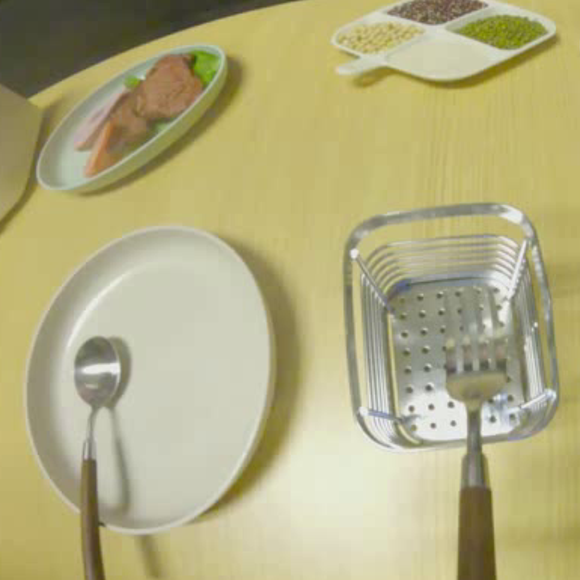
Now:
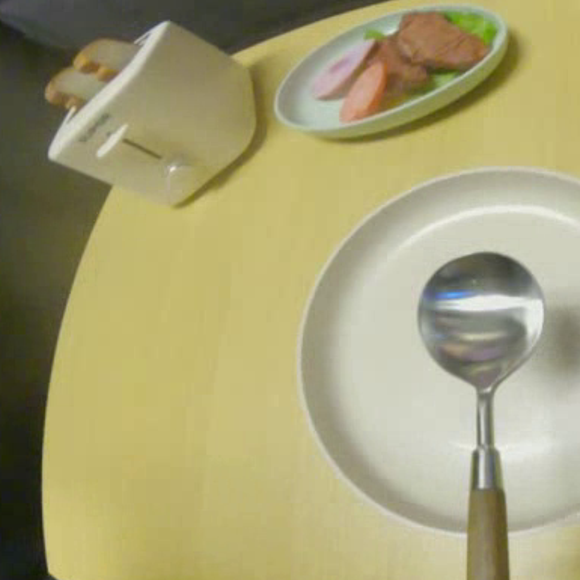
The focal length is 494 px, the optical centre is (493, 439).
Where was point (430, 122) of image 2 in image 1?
[144, 173]
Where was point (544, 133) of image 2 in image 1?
[220, 176]
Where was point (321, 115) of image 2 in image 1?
[72, 168]
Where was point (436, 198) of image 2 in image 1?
[117, 254]
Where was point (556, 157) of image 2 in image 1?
[221, 200]
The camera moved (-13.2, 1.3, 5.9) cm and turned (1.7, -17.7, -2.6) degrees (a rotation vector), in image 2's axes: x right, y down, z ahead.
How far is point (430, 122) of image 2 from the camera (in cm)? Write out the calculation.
Same point in image 1: (144, 173)
Lens distortion: too large to triangulate
Depth ~ 29.3 cm
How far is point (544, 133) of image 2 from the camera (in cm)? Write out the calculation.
Same point in image 1: (220, 176)
Lens distortion: too large to triangulate
Depth ~ 26.9 cm
